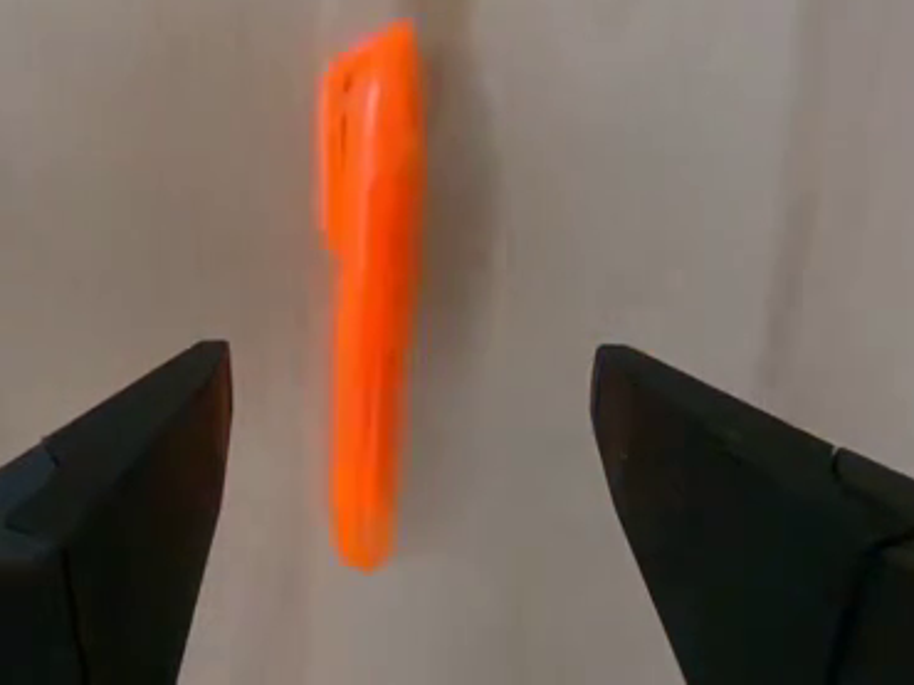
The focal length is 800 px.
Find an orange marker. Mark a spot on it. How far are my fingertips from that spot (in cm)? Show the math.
Where the fingertips would meet: at (427, 387), depth ≈ 11.0 cm
Orange marker: at (369, 285), depth ≈ 12.4 cm
Ahead = object depth − fingertip depth = 12.4 − 11.0 = 1.4 cm
Right of the fingertips ≈ -0.8 cm
Down from the fingertips ≈ -1.3 cm
Distance = √(ahead² + right² + down²) = √(1.4² + (-0.8)² + (-1.3)²) = 2.1 cm
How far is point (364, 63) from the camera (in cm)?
12.5
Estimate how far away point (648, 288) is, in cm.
14.9
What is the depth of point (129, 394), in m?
0.085
